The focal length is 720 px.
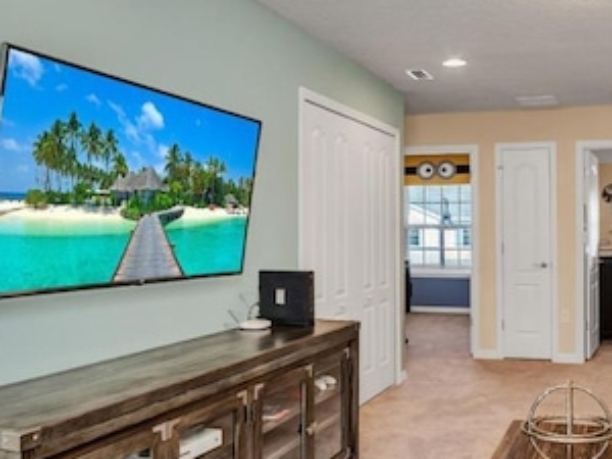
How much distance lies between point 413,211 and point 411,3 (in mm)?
7465

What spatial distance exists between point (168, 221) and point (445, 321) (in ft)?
23.5

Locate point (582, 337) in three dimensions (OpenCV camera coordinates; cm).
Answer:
(256, 100, 639)

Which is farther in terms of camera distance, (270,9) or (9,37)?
(270,9)

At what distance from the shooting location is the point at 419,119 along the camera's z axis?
276 inches

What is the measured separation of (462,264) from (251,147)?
25.3 feet

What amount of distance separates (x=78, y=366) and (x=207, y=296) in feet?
2.68

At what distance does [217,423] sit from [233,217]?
3.60ft

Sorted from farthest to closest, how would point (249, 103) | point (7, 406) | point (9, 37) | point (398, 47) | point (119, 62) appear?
point (398, 47)
point (249, 103)
point (119, 62)
point (9, 37)
point (7, 406)

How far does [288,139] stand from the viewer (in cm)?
398

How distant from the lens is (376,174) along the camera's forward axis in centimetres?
523

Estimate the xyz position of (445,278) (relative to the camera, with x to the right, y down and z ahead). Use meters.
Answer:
(2.07, 0.72, 10.41)

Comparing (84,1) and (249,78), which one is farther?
(249,78)

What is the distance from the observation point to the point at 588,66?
4816mm

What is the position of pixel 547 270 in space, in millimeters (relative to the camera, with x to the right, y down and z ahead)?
(2277, 383, 6547)

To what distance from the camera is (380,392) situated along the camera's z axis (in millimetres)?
5291

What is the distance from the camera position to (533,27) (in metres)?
3.95

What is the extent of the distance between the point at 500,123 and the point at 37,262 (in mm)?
5319

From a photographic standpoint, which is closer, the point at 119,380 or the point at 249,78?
the point at 119,380

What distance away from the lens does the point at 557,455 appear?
98.8 inches

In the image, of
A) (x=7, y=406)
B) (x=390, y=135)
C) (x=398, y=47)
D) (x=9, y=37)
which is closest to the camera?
(x=7, y=406)

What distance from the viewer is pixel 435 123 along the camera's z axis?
6.94 meters

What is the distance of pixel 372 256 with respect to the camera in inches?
202
